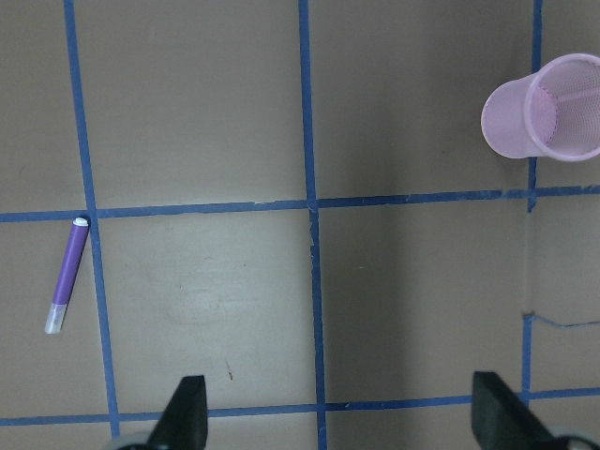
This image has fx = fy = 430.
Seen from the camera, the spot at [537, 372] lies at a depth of 51 cm.
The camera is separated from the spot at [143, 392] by 50 cm.
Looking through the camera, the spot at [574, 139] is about 42 cm away.
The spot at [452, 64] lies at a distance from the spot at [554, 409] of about 42 cm.
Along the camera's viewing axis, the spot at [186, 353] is 50 cm out.
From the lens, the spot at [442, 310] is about 49 cm away.
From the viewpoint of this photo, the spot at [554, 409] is 51 cm away.
